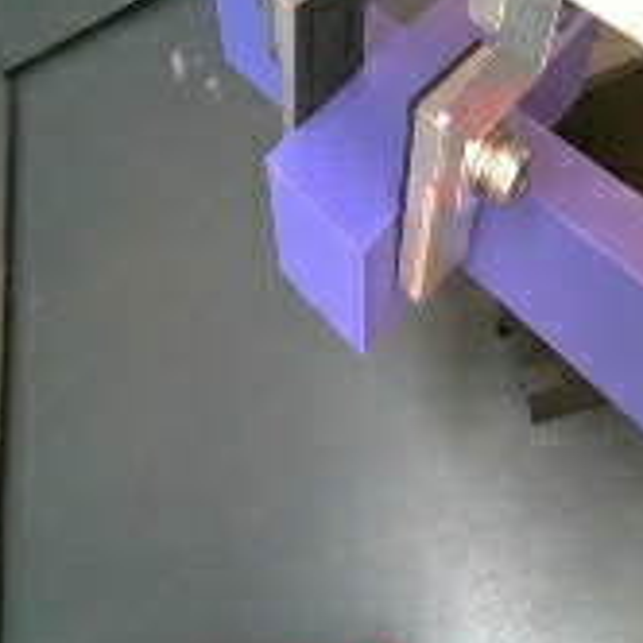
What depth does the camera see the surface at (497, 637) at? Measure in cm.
That's 23.2 centimeters.
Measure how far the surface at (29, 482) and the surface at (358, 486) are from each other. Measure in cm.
Somewhere around 18.6 centimeters.
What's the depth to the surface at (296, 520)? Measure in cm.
That's 27.1 centimeters.
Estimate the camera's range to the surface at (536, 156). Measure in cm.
Estimated at 14.5 centimeters.
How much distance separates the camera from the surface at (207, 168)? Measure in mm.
Close to 330 millimeters.
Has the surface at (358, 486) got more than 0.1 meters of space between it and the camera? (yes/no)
Yes.
